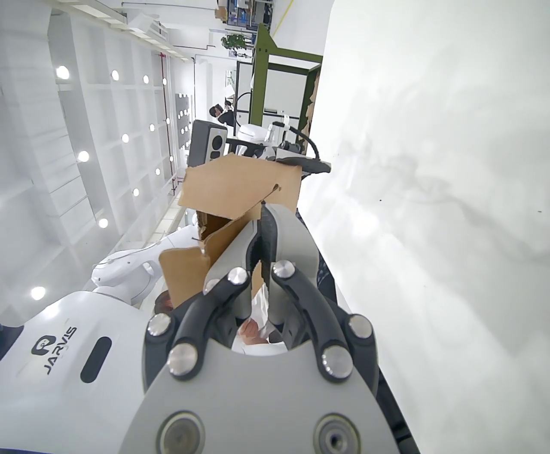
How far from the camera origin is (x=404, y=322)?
0.856 feet

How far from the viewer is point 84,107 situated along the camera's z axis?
3714mm

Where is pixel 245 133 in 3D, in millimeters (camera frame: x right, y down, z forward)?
(-40, -154, 376)

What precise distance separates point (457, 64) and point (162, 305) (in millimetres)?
1244

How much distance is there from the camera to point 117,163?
14.967ft

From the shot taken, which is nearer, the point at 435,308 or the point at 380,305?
the point at 435,308

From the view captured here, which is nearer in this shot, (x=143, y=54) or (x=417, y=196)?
(x=417, y=196)

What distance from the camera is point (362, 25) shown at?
357 mm

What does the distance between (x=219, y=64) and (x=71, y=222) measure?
5.444 m

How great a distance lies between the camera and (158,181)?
6.151 metres

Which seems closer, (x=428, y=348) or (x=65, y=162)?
(x=428, y=348)

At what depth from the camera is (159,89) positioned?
5940mm

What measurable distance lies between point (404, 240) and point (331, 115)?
0.362m

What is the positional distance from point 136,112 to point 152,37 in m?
1.783

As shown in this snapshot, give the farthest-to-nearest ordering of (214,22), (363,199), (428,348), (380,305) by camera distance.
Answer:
(214,22) > (363,199) > (380,305) > (428,348)

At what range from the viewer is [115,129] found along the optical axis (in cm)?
448.1

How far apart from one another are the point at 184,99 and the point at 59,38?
333.7 centimetres

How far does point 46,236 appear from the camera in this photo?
130.94 inches

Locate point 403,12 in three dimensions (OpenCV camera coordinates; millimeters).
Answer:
(195, -291, 257)

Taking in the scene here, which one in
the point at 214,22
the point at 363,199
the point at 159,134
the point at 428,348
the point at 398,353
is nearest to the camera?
the point at 428,348

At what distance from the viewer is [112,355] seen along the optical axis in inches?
12.34

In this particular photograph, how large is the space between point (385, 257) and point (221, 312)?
30.6 centimetres

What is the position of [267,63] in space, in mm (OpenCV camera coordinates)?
(2, -612, 792)
